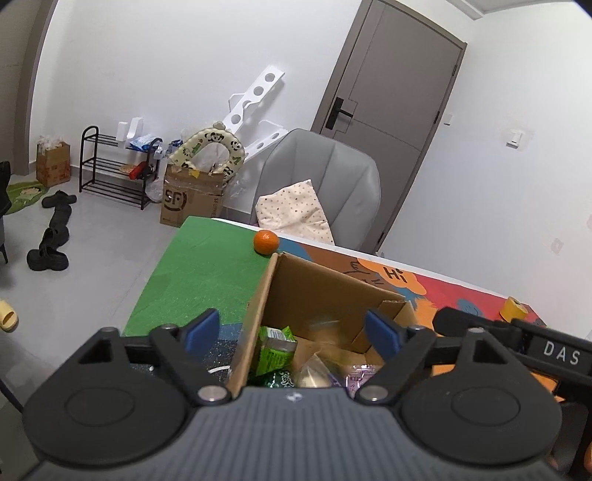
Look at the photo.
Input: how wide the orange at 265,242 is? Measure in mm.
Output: 42
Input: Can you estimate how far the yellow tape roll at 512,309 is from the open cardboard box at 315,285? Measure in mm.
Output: 623
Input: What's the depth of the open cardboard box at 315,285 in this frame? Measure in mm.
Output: 277
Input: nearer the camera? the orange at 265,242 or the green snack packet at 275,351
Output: green snack packet
